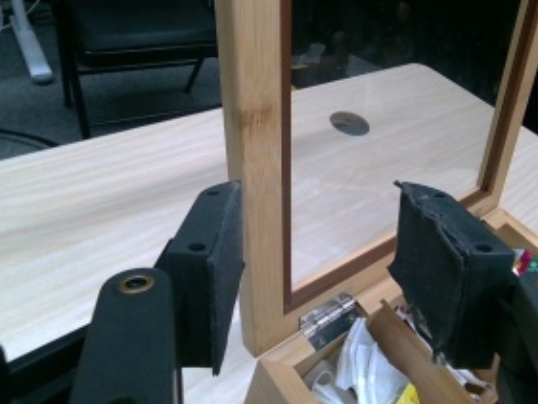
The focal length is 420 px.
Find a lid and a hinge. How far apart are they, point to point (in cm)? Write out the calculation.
Lid: at (401, 117), depth ≈ 21.4 cm
Hinge: at (328, 320), depth ≈ 22.1 cm
Difference across the image ≈ 11.3 cm
Depth difference = 22.1 - 21.4 = 0.7 cm
Distance = √(difference across the image² + depth difference²) = √(11.3² + 0.7²) = 11.3 cm
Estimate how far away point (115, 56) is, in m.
0.979
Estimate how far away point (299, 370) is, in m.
0.203
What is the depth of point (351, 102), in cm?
18.3
